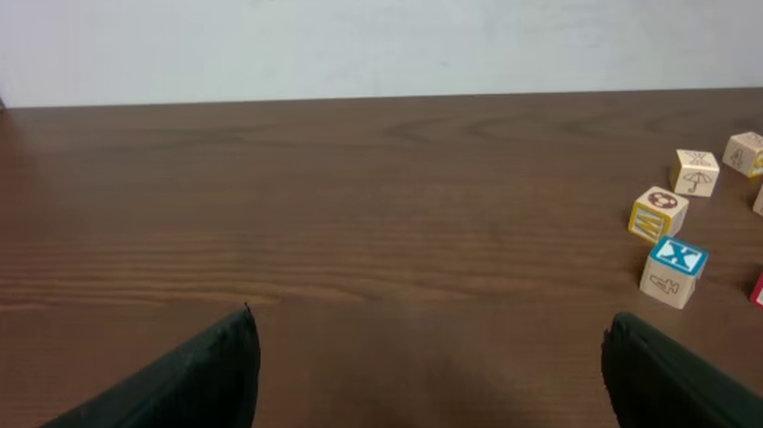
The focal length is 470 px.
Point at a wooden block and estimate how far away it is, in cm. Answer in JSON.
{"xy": [658, 211], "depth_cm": 34.5}
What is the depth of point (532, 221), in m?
0.386
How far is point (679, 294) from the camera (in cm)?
29.9
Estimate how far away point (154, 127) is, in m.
0.555
